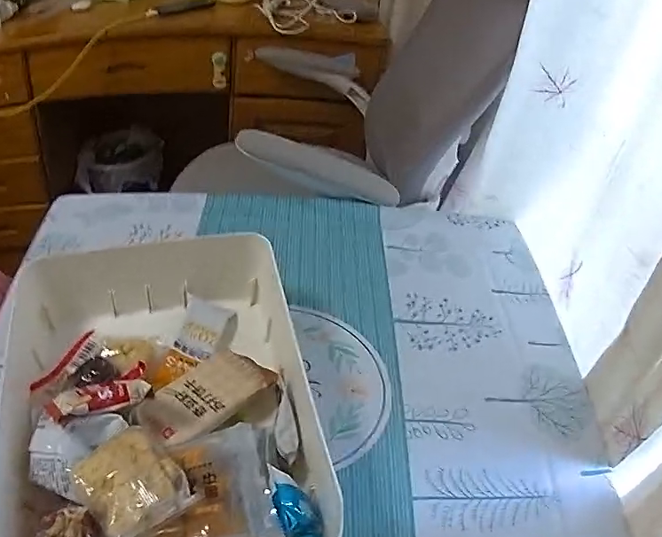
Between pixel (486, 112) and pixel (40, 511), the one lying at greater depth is pixel (486, 112).
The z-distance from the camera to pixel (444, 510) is 0.434 m.
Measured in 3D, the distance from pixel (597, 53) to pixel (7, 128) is 1.304 m.
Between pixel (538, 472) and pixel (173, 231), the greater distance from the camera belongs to pixel (173, 231).
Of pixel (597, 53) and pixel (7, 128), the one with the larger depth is pixel (7, 128).
